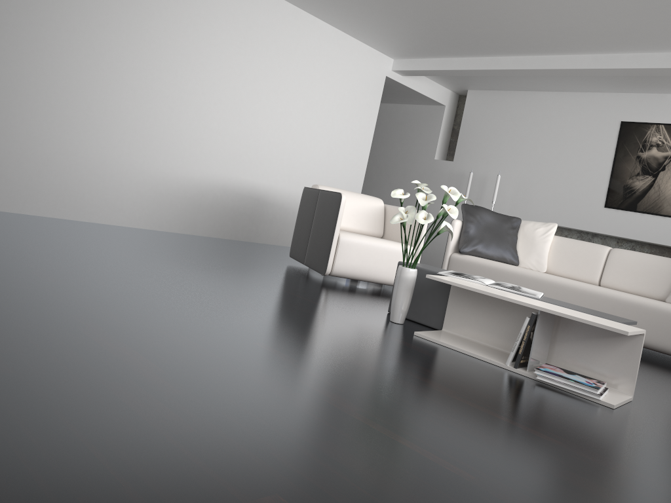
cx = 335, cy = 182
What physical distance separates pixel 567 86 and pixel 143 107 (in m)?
4.78

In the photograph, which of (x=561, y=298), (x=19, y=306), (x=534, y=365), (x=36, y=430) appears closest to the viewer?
(x=36, y=430)

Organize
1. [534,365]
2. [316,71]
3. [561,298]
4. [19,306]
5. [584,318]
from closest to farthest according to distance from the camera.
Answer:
[19,306], [584,318], [534,365], [561,298], [316,71]

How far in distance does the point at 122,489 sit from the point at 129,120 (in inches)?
167

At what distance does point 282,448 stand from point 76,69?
4.01 m

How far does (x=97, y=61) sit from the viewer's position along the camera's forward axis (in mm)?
4627

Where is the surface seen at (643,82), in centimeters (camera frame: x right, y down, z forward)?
(325, -105, 609)

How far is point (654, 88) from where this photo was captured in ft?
20.4

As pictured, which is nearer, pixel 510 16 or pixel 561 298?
pixel 561 298

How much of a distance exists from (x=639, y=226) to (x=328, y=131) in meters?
3.55

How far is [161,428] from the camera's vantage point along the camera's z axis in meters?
1.29

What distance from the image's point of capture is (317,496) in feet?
3.74

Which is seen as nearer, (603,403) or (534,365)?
(603,403)

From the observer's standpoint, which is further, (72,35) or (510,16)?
(510,16)

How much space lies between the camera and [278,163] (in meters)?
6.11

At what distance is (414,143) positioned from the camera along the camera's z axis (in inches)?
333

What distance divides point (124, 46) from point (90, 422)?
4.07 metres

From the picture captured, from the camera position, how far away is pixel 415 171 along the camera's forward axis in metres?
8.36

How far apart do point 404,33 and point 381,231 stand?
239 cm

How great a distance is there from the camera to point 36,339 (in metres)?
1.69

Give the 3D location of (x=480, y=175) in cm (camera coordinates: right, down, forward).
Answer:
(192, -9, 764)

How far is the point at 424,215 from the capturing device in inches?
117

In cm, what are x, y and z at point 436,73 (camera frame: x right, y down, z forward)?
(121, -131, 695)
